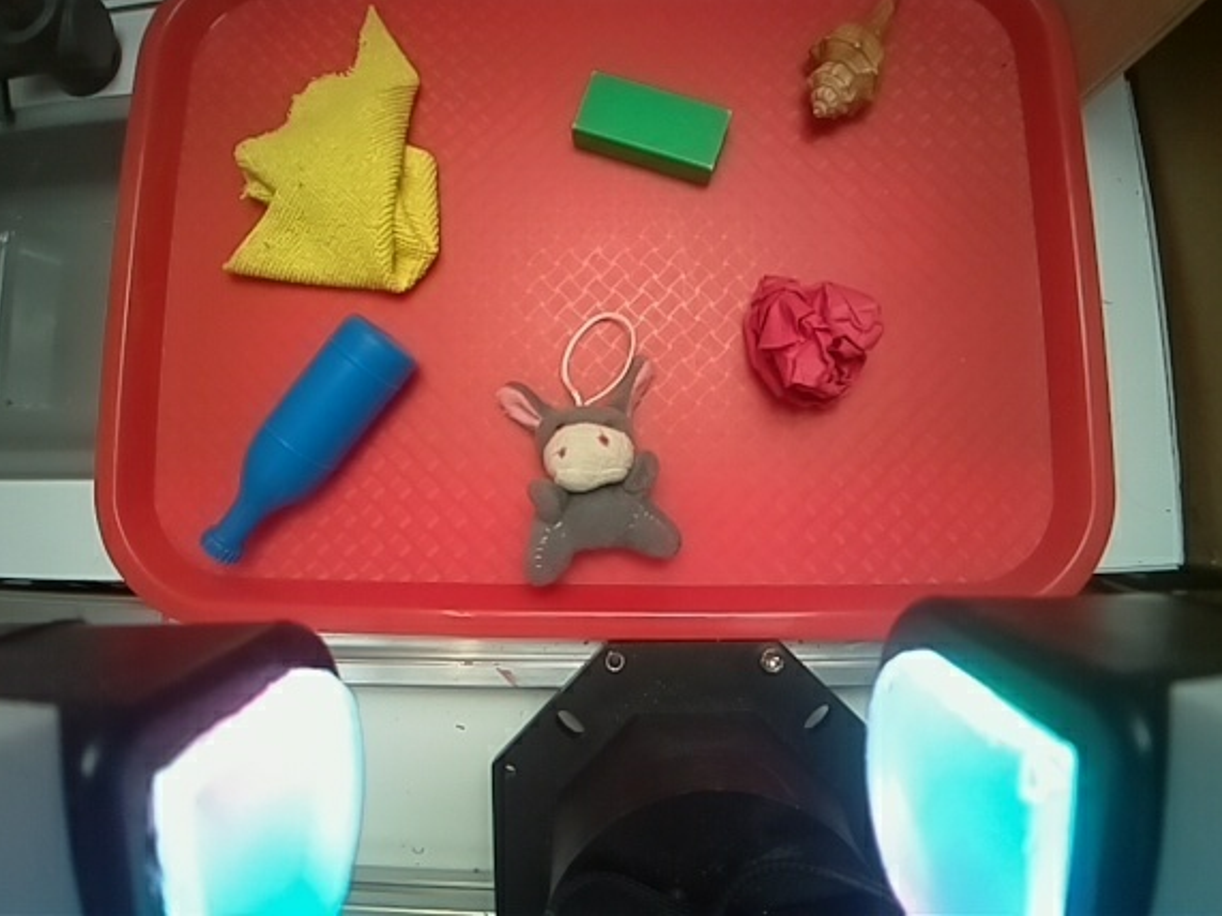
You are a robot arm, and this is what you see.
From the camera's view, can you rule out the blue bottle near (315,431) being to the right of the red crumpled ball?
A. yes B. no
A.

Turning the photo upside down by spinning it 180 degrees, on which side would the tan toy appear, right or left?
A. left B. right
A.

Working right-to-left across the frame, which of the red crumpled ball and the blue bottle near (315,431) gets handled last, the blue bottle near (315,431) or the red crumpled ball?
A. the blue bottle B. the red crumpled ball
A.

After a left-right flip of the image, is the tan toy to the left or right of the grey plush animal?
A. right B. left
B.

